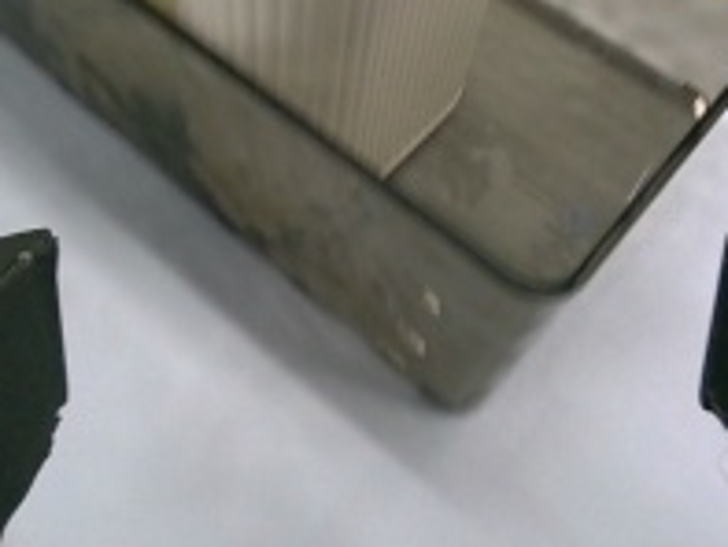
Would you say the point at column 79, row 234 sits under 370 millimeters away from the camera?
Yes
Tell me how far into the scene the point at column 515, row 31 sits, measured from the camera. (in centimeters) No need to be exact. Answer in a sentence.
The estimated depth of the point at column 515, row 31 from the camera is 28 centimeters.
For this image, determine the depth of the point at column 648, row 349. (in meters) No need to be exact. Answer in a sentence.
The point at column 648, row 349 is at a depth of 0.23 meters.
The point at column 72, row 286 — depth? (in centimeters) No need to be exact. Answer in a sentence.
The point at column 72, row 286 is at a depth of 22 centimeters.
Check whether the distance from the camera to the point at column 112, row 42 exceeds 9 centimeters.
Yes
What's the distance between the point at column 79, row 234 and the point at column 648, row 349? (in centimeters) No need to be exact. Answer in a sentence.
The direct distance between the point at column 79, row 234 and the point at column 648, row 349 works out to 17 centimeters.
